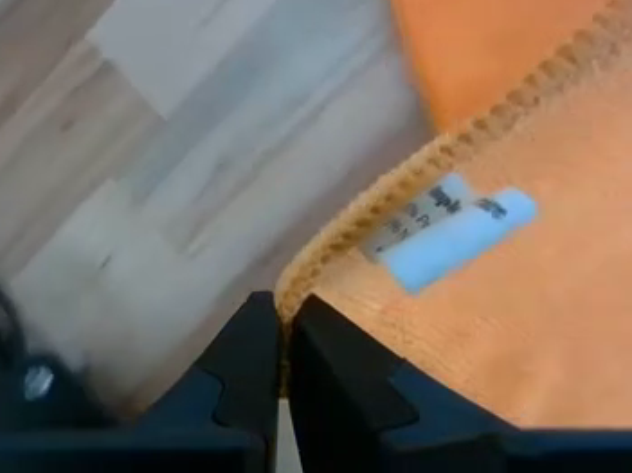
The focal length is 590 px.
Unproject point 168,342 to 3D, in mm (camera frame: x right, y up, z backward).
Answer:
(-54, -39, -209)

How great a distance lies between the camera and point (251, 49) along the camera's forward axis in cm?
19.5

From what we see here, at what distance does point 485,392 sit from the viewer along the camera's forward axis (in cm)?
17.1

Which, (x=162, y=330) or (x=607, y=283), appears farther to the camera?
(x=162, y=330)

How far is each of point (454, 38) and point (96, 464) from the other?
0.175 meters

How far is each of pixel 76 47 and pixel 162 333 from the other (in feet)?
0.360

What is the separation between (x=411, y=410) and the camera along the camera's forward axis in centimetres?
6.5

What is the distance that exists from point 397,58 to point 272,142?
4.8cm

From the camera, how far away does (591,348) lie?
6.99 inches

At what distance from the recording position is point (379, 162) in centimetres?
19.6

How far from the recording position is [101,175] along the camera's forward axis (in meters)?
0.204

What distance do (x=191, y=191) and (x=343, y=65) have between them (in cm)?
6.7

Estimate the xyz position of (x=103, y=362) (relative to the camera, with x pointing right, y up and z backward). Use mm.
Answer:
(-80, -48, -212)

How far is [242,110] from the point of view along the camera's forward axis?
0.648 ft

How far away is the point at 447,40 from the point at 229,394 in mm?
149

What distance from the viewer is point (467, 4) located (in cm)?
18.1

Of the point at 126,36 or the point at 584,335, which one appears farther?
the point at 126,36

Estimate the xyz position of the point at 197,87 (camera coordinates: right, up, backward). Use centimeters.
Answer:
(-4.2, 5.2, -19.8)

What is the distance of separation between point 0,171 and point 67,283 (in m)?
0.051

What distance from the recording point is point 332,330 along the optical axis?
0.288 ft

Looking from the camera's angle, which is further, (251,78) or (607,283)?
(251,78)
